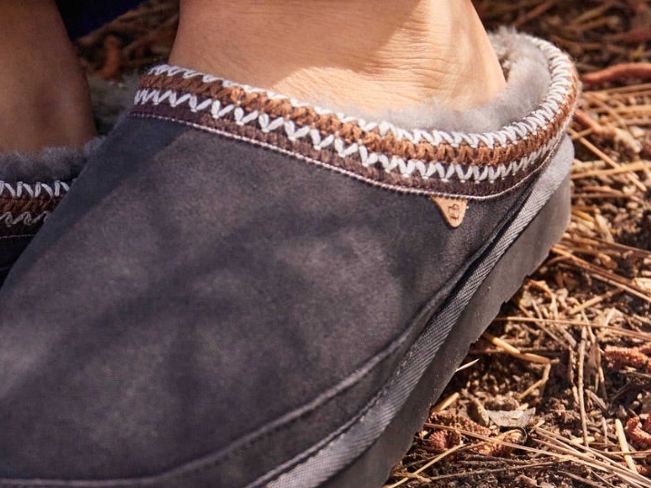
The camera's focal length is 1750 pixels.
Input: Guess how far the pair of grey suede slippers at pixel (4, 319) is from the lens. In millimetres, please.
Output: 462 millimetres
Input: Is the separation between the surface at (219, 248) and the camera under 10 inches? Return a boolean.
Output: false
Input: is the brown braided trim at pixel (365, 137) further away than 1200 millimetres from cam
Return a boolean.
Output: false
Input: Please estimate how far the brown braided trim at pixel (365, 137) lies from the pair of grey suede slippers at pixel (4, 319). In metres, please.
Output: 0.113 metres
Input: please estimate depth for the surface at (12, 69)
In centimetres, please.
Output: 54.3 centimetres
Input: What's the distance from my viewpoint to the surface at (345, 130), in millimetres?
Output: 483 millimetres
